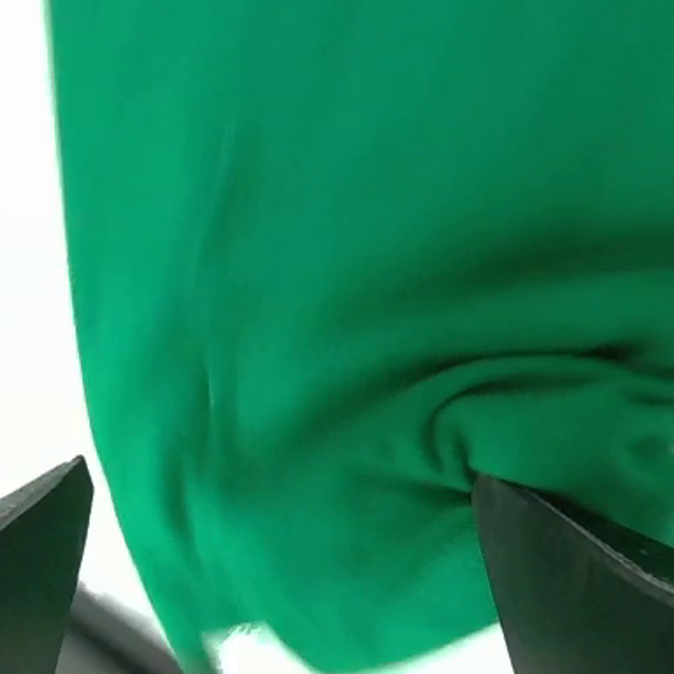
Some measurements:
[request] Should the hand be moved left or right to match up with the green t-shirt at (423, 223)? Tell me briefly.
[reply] The green t-shirt at (423, 223) is positioned to the gripper's right.
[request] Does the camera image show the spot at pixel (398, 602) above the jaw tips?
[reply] No.
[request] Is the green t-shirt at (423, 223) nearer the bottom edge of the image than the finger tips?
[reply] No.
